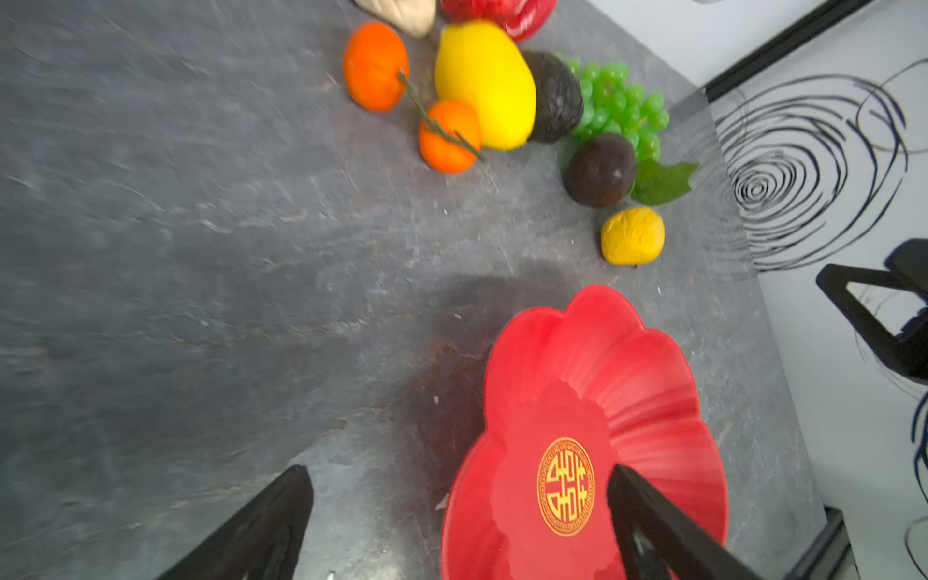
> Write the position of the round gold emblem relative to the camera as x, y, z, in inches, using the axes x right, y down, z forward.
3.0, 4.8, 9.4
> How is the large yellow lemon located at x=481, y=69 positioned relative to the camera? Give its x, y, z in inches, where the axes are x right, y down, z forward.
0.5, -5.5, 8.4
